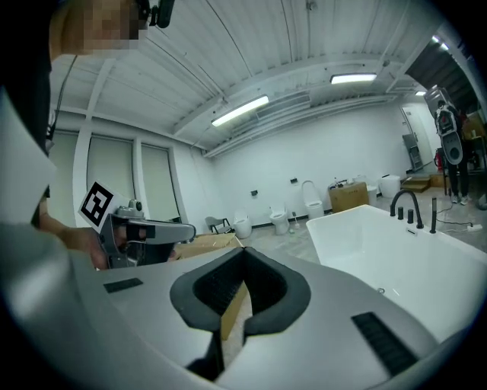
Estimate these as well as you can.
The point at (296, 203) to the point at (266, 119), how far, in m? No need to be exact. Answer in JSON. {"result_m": 2.3}
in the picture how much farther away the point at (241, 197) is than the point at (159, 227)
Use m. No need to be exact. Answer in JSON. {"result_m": 3.4}
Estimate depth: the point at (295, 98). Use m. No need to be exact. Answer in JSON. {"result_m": 2.0}
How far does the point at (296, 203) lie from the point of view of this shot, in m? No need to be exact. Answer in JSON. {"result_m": 3.0}
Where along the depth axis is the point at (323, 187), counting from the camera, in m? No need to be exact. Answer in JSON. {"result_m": 2.7}
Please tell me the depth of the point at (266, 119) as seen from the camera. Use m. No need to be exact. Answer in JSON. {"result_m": 2.5}
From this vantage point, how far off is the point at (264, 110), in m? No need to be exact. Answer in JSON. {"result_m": 2.3}
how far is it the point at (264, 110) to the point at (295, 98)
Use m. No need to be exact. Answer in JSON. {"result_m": 0.7}
